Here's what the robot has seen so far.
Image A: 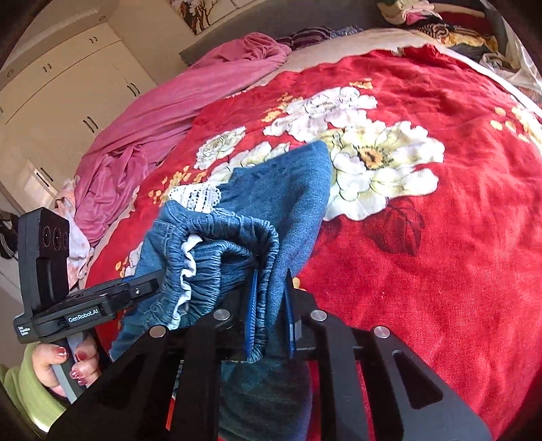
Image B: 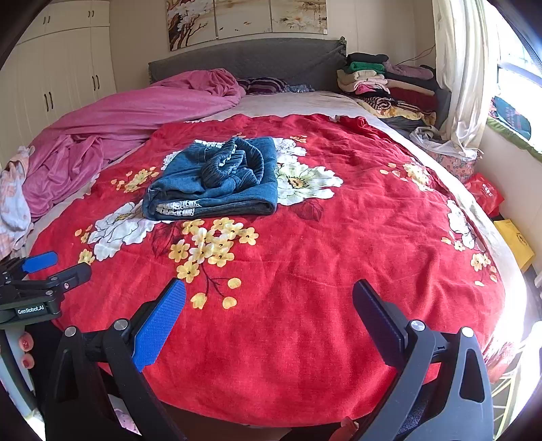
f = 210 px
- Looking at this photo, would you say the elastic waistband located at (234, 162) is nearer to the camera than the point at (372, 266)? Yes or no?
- No.
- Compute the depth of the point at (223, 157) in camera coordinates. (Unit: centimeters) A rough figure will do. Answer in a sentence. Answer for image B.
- The estimated depth of the point at (223, 157) from the camera is 27 cm.
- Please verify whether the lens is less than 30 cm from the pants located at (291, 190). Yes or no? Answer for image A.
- Yes.
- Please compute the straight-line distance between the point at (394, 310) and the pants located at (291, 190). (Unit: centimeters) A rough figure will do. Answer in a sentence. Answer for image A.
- The segment joining the point at (394, 310) and the pants located at (291, 190) has a length of 11 cm.
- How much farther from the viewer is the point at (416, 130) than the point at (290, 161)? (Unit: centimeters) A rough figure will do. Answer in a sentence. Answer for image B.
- The point at (416, 130) is farther from the camera than the point at (290, 161) by 81 cm.
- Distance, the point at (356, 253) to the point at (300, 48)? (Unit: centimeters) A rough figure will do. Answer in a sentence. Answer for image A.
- The distance separating the point at (356, 253) and the point at (300, 48) is roughly 164 cm.
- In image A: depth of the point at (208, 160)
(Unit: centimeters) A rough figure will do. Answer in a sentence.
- The distance between the lens and the point at (208, 160) is 33 cm.
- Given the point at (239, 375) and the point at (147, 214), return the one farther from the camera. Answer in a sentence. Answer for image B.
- Of the point at (239, 375) and the point at (147, 214), the more remote from the camera is the point at (147, 214).
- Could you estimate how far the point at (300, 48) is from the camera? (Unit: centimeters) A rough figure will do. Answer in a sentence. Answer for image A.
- The photo places the point at (300, 48) at a depth of 112 cm.
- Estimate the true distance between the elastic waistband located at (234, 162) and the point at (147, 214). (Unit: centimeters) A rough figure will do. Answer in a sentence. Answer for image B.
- The real-world distance between the elastic waistband located at (234, 162) and the point at (147, 214) is approximately 15 cm.
